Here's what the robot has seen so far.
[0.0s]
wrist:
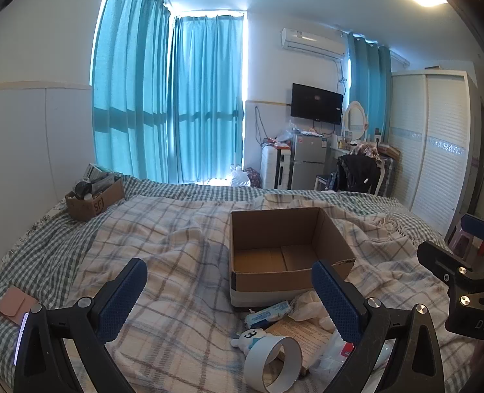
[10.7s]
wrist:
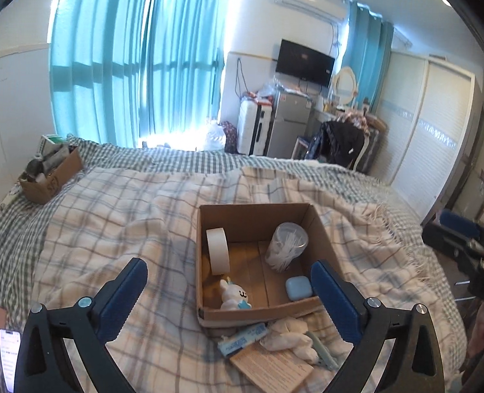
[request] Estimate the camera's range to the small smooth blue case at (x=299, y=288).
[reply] It's about 12.9 inches away.
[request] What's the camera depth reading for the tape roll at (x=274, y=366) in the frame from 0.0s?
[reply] Its depth is about 8.3 inches.
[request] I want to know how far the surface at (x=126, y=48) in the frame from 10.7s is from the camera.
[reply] I'd say 45.1 inches.
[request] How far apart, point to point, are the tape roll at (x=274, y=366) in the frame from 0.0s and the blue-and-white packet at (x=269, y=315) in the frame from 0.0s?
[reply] Roughly 3.4 inches in a straight line.
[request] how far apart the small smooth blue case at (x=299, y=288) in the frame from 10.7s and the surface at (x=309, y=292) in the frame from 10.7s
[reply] It's about 0.9 inches.
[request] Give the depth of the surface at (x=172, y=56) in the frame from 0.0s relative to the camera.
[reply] Estimated at 76.7 inches.
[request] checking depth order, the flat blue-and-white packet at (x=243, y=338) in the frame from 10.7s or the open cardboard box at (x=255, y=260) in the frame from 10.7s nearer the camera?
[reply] The flat blue-and-white packet is closest.
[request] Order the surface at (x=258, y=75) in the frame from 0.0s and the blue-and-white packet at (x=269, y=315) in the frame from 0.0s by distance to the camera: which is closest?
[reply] The closer one is the blue-and-white packet at (x=269, y=315) in the frame from 0.0s.
